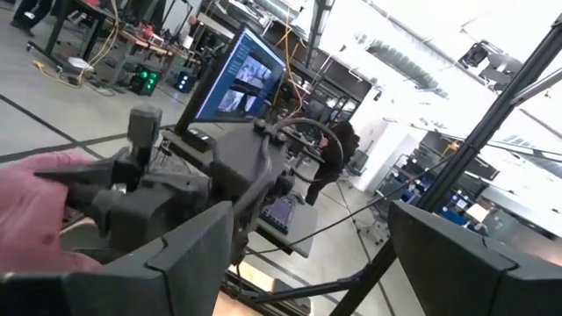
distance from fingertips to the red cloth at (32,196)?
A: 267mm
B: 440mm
A: 267mm
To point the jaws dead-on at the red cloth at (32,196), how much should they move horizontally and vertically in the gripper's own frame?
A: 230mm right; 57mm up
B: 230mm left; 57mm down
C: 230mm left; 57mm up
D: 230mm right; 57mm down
B: 230mm left; 57mm down
